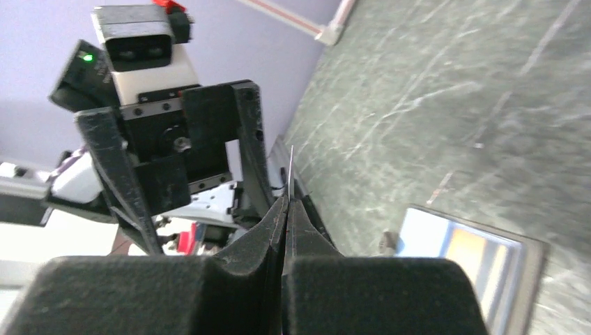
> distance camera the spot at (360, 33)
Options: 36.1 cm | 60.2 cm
60.2 cm
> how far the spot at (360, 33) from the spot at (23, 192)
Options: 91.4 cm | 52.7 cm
91.4 cm
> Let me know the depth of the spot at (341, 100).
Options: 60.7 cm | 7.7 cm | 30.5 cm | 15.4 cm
60.7 cm
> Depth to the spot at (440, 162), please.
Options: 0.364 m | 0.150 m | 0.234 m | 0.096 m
0.364 m
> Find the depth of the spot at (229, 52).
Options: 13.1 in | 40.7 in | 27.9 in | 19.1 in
27.9 in
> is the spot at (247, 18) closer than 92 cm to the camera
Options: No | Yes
Yes
